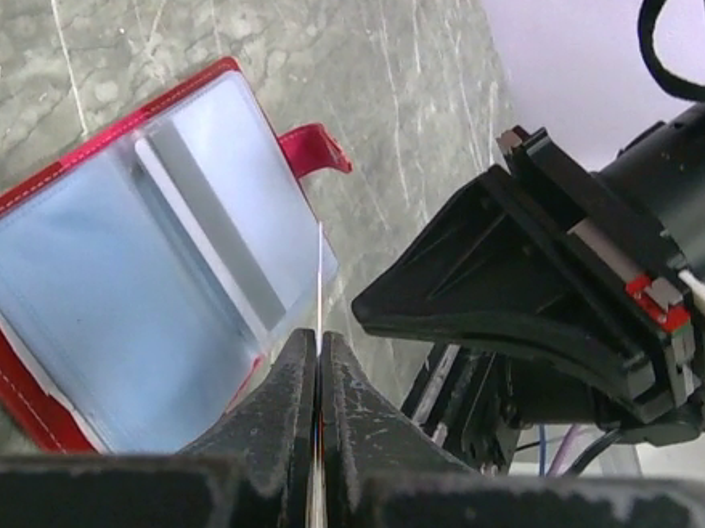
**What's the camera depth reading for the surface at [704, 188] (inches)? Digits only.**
8.2

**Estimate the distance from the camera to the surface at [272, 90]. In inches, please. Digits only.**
11.2

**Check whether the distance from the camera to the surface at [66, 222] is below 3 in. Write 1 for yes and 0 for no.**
0

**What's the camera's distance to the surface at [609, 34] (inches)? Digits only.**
22.7

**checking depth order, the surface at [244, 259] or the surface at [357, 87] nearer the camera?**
surface at [244, 259]

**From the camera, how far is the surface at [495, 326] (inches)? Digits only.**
9.3

